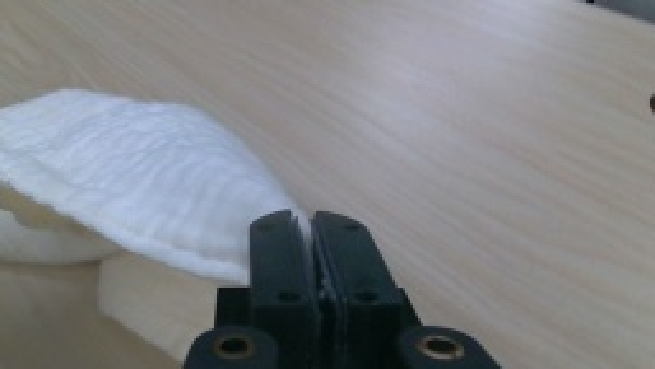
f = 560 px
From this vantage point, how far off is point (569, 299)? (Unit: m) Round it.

0.26 m

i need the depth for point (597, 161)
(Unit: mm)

331 mm

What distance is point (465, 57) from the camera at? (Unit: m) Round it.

0.41 m

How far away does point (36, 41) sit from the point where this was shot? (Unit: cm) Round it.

43 cm

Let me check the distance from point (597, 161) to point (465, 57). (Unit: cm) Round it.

12 cm

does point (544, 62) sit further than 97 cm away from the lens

No

